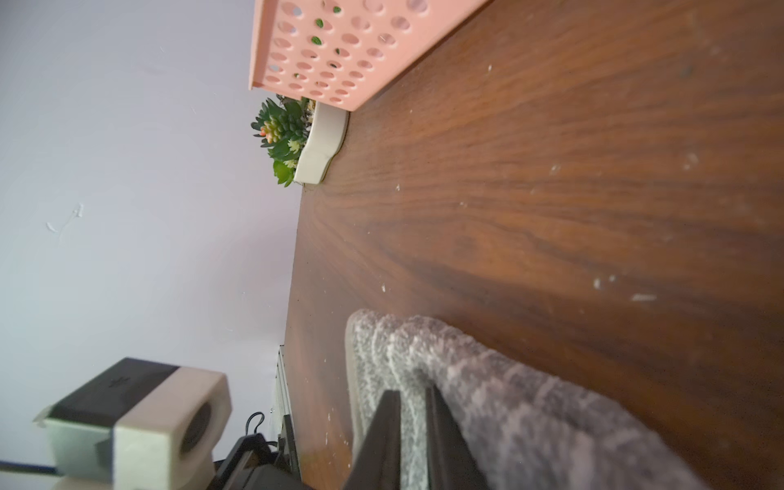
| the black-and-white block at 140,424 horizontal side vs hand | left |
